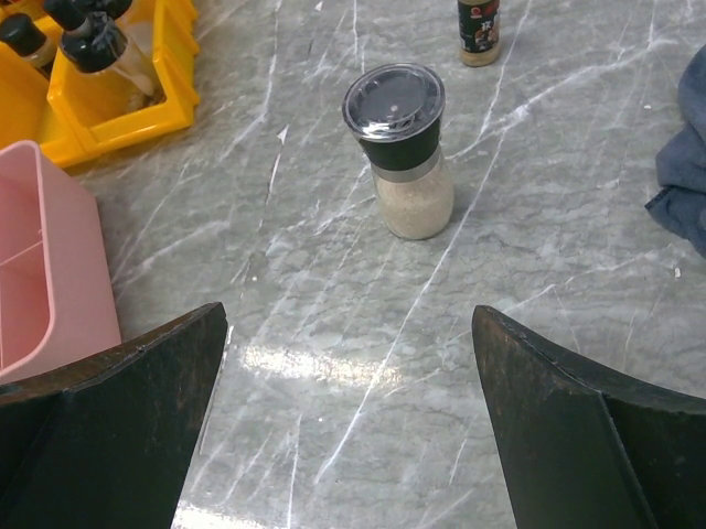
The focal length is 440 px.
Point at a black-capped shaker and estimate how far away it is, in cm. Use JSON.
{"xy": [403, 149], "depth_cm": 25.8}
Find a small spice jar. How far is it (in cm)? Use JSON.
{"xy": [478, 28], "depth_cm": 38.9}
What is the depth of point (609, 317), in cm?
30.3
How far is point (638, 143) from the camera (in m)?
0.35
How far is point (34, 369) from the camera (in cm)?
31.5
